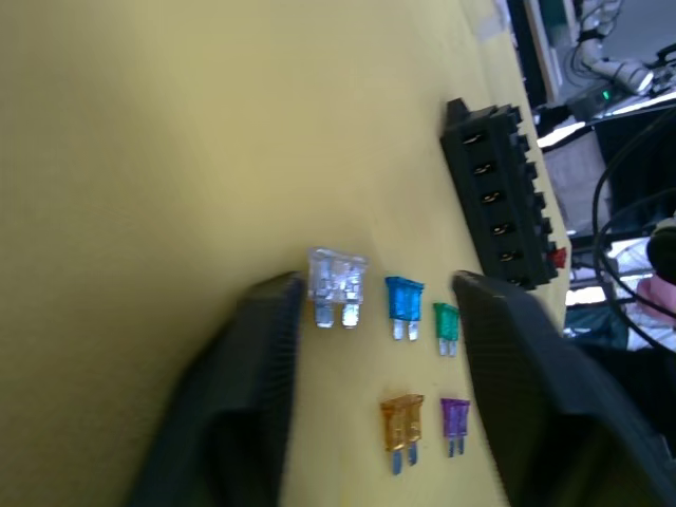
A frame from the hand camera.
1. Let me know whether point [467, 245] is farther from the camera than 40 centimetres.
No.
2. I'd like to know which is nearer the camera: point [480, 259] or point [255, 131].
point [255, 131]
3. For point [450, 431] and point [473, 22], which is farther from the camera?
point [473, 22]
4. Point [132, 158] — depth? [cm] Just the number.
6.7
5. Is the gap between the camera and point [226, 266] smaller than 4 centimetres?
No.
6. What distance separates point [473, 22] from point [226, 266]? [cm] Just the number.
30.6
7. Point [450, 431] from point [480, 259], distance? [cm] Just the number.
10.1
